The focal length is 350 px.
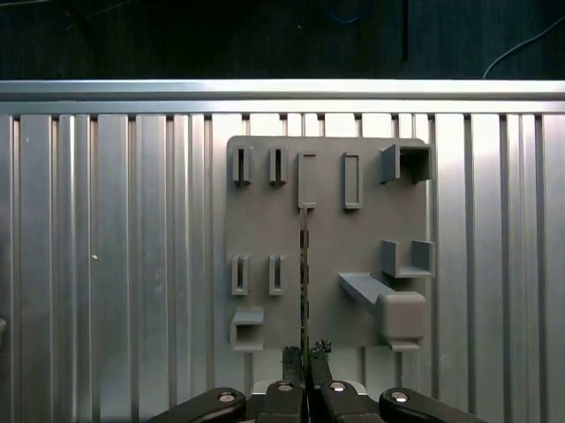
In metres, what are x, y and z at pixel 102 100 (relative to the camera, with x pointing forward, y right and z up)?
(0.362, -0.186, 0.121)

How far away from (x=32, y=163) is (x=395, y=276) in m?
0.382

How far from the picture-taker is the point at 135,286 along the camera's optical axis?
1.184 ft

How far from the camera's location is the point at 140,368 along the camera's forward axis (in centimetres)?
36.1

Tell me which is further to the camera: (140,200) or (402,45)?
(402,45)

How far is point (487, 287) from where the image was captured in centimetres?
37.3

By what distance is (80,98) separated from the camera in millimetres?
366

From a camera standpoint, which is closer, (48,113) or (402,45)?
(48,113)

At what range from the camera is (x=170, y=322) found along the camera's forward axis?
1.186 feet

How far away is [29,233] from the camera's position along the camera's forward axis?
358mm

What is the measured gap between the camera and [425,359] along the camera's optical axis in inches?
14.58

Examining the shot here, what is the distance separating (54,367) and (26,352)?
1.28 inches

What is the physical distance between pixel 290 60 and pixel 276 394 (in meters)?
1.240

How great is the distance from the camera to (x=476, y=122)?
1.228 feet

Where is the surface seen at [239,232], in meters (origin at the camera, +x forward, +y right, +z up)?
(0.358, -0.042, -0.016)

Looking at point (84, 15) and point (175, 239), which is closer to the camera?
point (175, 239)

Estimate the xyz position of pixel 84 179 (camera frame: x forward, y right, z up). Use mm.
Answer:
(359, -204, 38)

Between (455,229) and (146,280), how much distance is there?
329 mm

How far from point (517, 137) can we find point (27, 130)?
0.520 m

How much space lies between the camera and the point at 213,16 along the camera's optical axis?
46.75 inches

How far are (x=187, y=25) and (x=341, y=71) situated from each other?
21.61 inches
